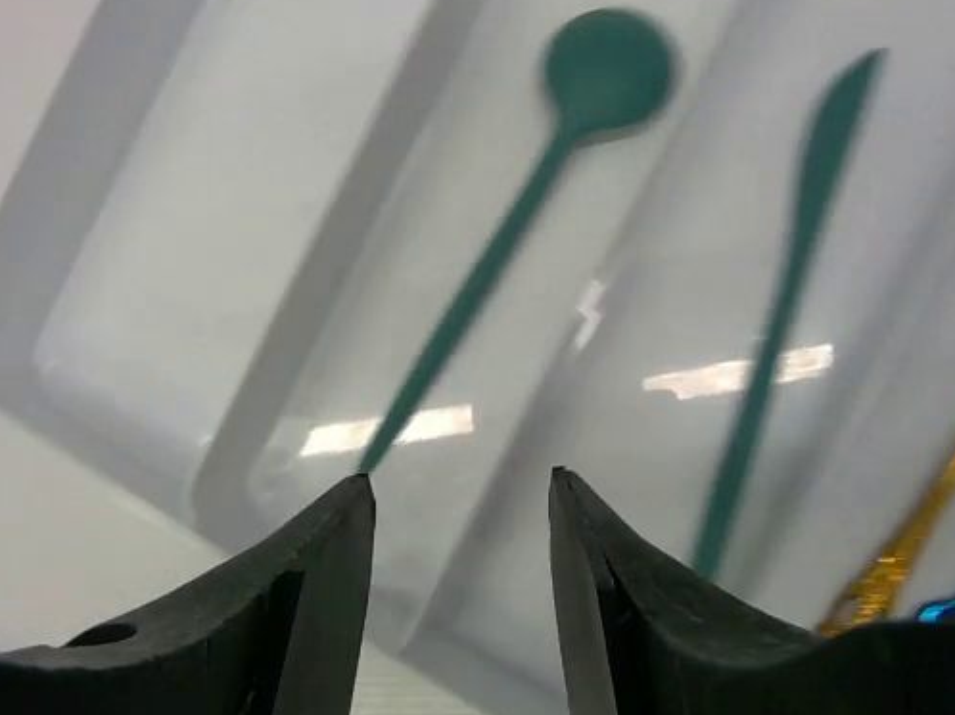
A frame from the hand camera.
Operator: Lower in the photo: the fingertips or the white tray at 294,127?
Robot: the fingertips
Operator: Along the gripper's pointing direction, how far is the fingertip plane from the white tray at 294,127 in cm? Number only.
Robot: 16.0
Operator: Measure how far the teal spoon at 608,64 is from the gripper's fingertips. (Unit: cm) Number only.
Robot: 15.7
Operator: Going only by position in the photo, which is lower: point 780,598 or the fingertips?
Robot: point 780,598
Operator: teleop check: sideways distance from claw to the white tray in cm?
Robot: left by 6.1
